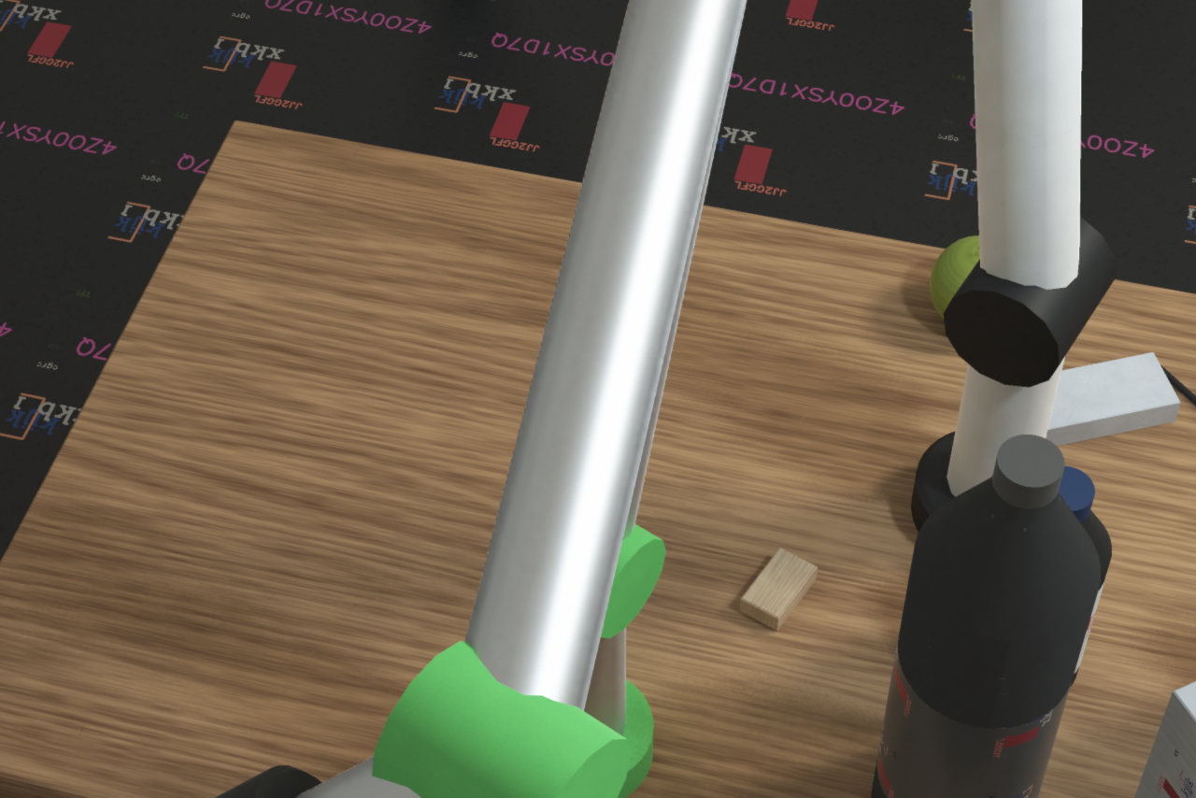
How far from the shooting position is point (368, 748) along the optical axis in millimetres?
1251

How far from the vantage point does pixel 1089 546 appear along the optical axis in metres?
1.036

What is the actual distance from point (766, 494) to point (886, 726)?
0.791 feet

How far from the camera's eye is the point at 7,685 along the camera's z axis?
1.279 meters

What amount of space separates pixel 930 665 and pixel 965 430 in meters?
0.241

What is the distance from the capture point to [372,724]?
126.1 centimetres

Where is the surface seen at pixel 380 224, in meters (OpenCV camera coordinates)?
(-0.149, -0.119, 1.513)

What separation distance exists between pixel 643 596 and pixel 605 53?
70.69 inches

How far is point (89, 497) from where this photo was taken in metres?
1.366

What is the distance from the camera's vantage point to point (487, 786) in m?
0.678

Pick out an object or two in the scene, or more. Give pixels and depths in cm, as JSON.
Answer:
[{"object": "bottle", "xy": [989, 635], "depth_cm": 101.9}]

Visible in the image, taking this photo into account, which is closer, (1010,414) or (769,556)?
(1010,414)

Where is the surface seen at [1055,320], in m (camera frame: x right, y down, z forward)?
(0.239, -0.041, 1.157)

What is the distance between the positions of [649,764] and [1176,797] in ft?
0.985

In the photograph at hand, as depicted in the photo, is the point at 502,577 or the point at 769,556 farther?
the point at 769,556

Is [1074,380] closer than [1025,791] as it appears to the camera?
No

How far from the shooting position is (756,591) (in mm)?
1301

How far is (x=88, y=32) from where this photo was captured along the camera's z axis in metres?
2.854
